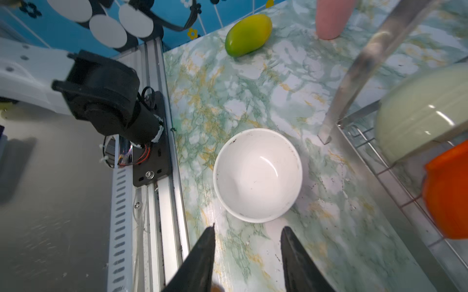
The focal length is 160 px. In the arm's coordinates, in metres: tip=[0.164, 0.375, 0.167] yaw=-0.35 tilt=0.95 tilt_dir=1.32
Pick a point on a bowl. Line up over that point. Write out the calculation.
Bowl: pixel (257, 170)
Spot straight below the gripper: (257, 235)
Error right in the picture ≈ 0.003 m
Error up in the picture ≈ 0.084 m
Picture right, in the arm's axes = (cos(yaw), sin(yaw)) = (cos(-0.35), sin(-0.35)) = (0.939, -0.343)
Picture up, in the arm's axes = (-sin(yaw), cos(yaw)) = (0.343, 0.939)
Move = error right × picture right + error up × picture up = 0.003 × (0.939, -0.343) + 0.084 × (0.343, 0.939) = (0.032, 0.078) m
Target = tip + move = (0.164, 0.375) + (0.032, 0.078) = (0.196, 0.453) m
Length of the move = √(0.032² + 0.078²) = 0.084 m
Lined up to begin with (within 0.02 m)? 0.084 ≥ 0.02, so no
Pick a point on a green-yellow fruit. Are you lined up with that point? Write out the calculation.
Green-yellow fruit: pixel (247, 35)
Spot straight below the gripper: (257, 235)
Error right in the picture ≈ -0.009 m
Error up in the picture ≈ 0.362 m
Picture right, in the arm's axes = (cos(yaw), sin(yaw)) = (cos(-0.35), sin(-0.35)) = (0.939, -0.343)
Picture up, in the arm's axes = (-sin(yaw), cos(yaw)) = (0.343, 0.939)
Move = error right × picture right + error up × picture up = -0.009 × (0.939, -0.343) + 0.362 × (0.343, 0.939) = (0.116, 0.343) m
Target = tip + move = (0.164, 0.375) + (0.116, 0.343) = (0.280, 0.718) m
Length of the move = √(0.116² + 0.343²) = 0.362 m
Lined up (within 0.02 m)? 0.362 ≥ 0.02, so no
